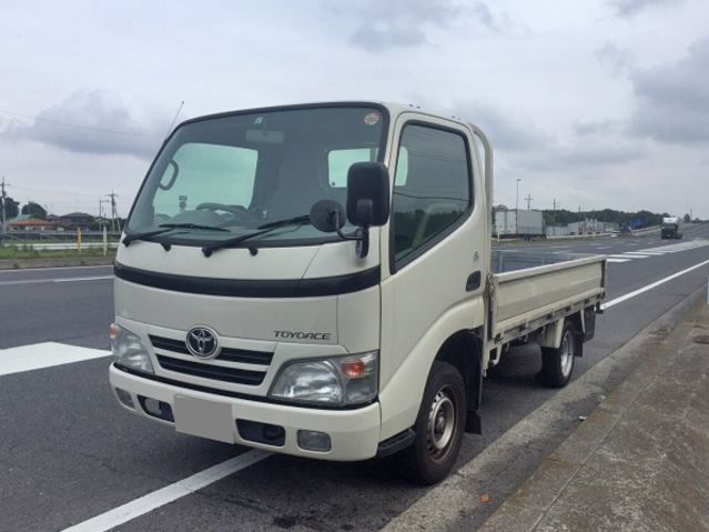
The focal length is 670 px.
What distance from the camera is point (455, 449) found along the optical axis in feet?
13.7

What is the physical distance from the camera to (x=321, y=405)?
3293 millimetres

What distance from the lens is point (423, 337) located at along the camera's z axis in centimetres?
371

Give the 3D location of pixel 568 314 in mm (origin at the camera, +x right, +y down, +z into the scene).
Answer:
(2008, 458, 6319)

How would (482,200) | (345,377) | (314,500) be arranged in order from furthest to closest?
(482,200) → (314,500) → (345,377)

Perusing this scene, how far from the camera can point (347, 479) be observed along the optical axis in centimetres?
413

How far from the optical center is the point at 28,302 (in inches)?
437

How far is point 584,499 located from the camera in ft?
11.8

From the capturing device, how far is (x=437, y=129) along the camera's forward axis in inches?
166

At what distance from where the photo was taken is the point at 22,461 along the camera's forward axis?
14.2ft

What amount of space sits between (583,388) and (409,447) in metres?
3.57

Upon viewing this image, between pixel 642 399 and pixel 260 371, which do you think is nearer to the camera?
pixel 260 371

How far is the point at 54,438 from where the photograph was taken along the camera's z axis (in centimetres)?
475

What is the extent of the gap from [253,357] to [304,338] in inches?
11.9

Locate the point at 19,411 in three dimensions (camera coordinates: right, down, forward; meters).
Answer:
(-2.64, 1.14, 5.31)

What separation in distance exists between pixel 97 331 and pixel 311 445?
6215 mm

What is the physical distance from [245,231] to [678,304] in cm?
1237

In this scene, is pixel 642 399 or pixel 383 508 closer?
pixel 383 508

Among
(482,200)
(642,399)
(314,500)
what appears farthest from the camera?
(642,399)

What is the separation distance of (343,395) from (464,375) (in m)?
1.38

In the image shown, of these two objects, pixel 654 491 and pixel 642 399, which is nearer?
pixel 654 491

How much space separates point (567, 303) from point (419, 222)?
2.91 metres

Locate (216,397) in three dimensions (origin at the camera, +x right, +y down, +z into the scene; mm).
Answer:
(-707, 673, 3465)
